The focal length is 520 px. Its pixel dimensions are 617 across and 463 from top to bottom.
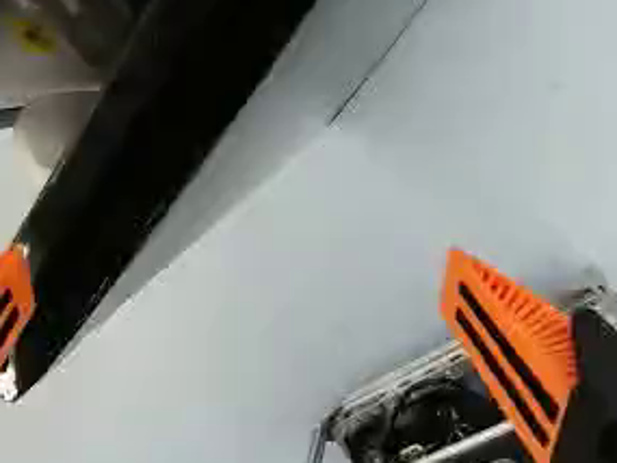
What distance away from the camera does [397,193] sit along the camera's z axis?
96.2cm

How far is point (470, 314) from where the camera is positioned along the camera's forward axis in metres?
0.175

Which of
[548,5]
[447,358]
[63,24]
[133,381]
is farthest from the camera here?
[133,381]

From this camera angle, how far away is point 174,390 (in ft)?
3.872

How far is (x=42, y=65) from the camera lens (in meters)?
0.310

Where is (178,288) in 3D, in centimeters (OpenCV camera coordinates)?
(-27.5, 11.9, 110.4)

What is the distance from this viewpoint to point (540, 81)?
86.3cm

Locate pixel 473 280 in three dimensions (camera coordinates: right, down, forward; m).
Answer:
(0.051, 0.014, 0.175)

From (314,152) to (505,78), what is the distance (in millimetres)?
340

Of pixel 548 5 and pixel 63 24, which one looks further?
pixel 548 5

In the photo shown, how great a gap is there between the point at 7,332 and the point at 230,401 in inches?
41.53

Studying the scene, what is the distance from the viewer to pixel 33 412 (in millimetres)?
1285

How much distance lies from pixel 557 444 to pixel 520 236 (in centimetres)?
86.9

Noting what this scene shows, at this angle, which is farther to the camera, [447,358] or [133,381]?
[133,381]

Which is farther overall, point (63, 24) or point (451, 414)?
point (451, 414)

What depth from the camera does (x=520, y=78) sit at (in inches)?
34.13

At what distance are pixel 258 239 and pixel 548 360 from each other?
2.986 ft

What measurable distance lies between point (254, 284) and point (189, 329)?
188 millimetres

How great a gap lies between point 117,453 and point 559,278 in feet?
3.359

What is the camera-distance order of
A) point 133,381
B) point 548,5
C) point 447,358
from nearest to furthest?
1. point 548,5
2. point 447,358
3. point 133,381

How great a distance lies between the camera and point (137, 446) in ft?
4.093

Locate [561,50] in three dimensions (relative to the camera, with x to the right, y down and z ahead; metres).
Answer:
(0.400, -0.289, 0.843)

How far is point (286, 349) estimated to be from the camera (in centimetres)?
109.9
